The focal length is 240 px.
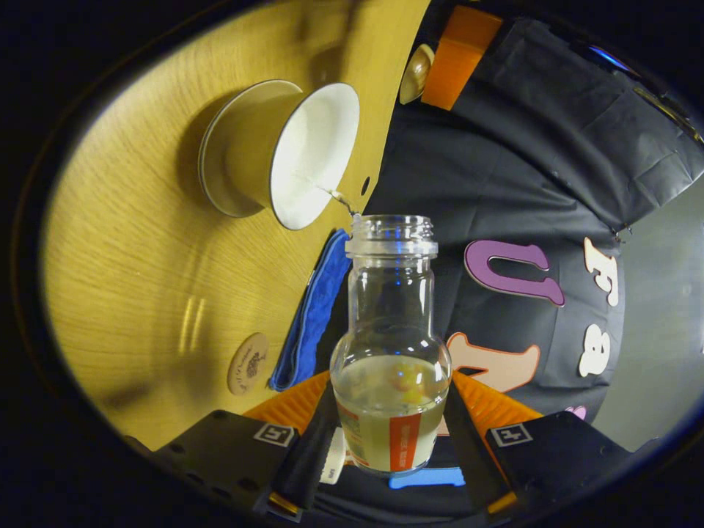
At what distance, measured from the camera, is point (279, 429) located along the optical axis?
7.0 cm

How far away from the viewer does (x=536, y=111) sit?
53.4 centimetres

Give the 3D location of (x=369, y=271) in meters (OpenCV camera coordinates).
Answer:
(0.007, 0.004, 0.099)

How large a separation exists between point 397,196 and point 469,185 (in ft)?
0.962

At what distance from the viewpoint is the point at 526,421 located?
0.178 feet

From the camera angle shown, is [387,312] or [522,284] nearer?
[387,312]

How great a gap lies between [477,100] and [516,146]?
0.297 metres

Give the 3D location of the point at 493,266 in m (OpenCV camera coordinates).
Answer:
(0.421, 0.007, 0.614)

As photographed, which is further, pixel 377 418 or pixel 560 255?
pixel 560 255

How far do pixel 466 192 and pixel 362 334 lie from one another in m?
0.848

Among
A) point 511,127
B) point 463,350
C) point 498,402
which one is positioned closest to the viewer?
point 498,402

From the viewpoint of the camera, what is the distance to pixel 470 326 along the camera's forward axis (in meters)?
0.544

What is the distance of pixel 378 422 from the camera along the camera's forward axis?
0.086m

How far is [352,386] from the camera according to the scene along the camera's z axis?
9.5 centimetres

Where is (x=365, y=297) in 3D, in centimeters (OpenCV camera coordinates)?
(0.6, 1.6, 10.0)

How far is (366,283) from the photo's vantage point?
9.9 cm

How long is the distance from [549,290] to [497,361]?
0.321 meters

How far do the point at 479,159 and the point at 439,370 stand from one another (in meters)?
0.990

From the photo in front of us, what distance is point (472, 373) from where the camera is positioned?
48.1cm

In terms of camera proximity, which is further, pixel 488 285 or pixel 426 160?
pixel 426 160

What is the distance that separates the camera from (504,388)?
0.452m

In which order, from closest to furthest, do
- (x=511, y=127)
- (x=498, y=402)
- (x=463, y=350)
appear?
(x=498, y=402)
(x=463, y=350)
(x=511, y=127)

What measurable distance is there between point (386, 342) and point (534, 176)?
1.139 meters
